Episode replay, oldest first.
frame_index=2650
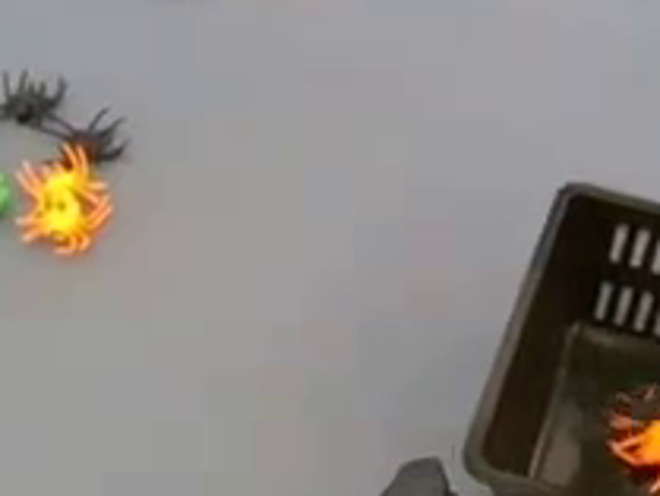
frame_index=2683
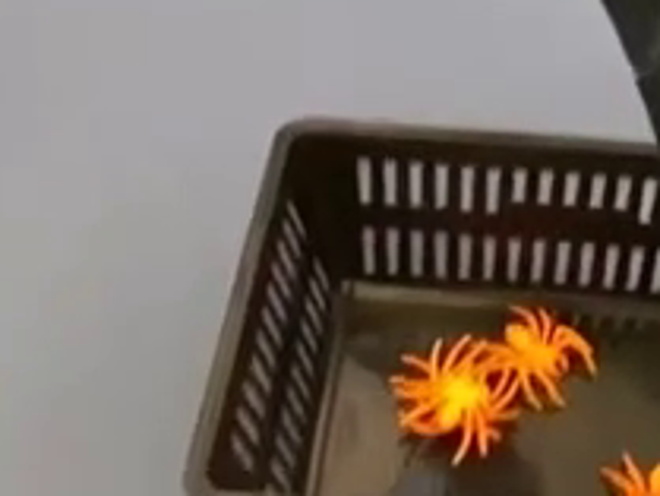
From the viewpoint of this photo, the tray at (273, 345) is 9.8 in away.
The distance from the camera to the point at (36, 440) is 11.0 in.
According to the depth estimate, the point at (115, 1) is 15.9 in from the camera.
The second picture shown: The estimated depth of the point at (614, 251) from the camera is 11.1 in.
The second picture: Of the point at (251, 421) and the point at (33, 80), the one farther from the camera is the point at (33, 80).
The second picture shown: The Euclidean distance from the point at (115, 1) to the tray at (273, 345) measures 8.0 in.
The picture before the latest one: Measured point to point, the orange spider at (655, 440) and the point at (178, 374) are 6.0 in apart.
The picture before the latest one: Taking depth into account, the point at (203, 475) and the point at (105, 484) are 1.1 in apart.
